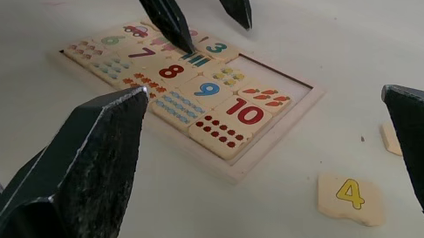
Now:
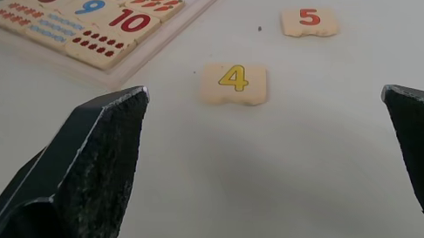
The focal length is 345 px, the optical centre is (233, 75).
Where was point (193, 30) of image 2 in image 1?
[301, 131]
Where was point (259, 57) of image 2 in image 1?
[367, 171]
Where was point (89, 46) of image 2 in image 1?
[211, 133]
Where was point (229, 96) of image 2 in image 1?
[347, 211]
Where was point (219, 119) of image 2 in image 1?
[340, 234]
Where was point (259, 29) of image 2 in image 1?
[362, 139]
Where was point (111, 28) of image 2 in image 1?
[229, 116]
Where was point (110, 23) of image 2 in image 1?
[227, 111]
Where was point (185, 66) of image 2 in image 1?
[300, 169]
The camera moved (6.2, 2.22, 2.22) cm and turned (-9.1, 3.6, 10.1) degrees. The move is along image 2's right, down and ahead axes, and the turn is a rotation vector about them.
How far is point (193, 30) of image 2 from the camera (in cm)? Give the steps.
Same point in image 1: (301, 131)
Lens distortion: small
With the camera's turn undone = (301, 131) rotated by (9.1, -3.6, -10.1) degrees = (282, 65)
Shift in x = 282 - 193 = 89 px
Pixels from centre = 282 - 233 = 49 px
Depth = (focal length * move right - pixels from centre * move ahead) / shift = (345 * 6.2 - 49 * 2.22) / 89 = (2139 - 108.78) / 89 = 2030.22 / 89 = 22.8 cm
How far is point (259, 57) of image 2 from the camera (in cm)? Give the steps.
Same point in image 1: (367, 171)
Lens distortion: small
With the camera's turn undone = (367, 171) rotated by (9.1, -3.6, -10.1) degrees = (349, 91)
Shift in x = 349 - 259 = 90 px
Pixels from centre = 349 - 233 = 116 px
Depth = (focal length * move right - pixels from centre * move ahead) / shift = (345 * 6.2 - 116 * 2.22) / 90 = (2139 - 257.52) / 90 = 1881.48 / 90 = 20.9 cm
